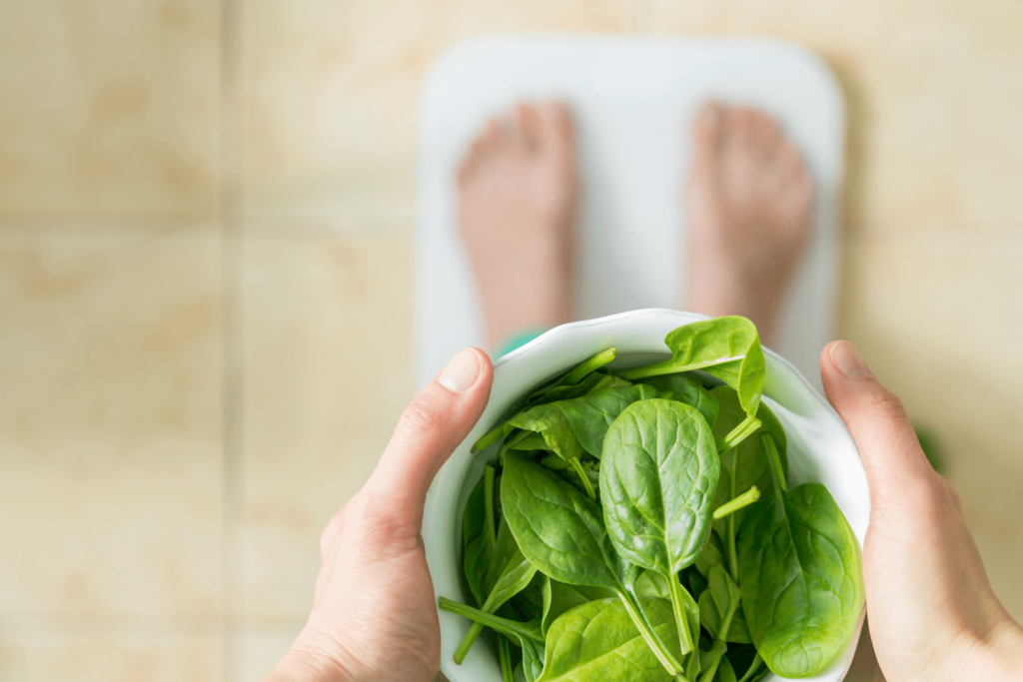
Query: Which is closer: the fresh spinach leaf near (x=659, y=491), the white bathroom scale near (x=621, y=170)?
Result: Between the fresh spinach leaf near (x=659, y=491) and the white bathroom scale near (x=621, y=170), the one that comes first in depth is the fresh spinach leaf.
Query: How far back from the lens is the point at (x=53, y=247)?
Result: From the viewpoint of this photo, the point at (x=53, y=247) is 62.1 cm away.
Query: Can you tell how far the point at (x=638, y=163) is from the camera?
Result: From the viewpoint of this photo, the point at (x=638, y=163) is 58.4 cm away.
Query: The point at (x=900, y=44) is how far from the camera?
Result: Judging by eye, the point at (x=900, y=44) is 60.5 cm from the camera.
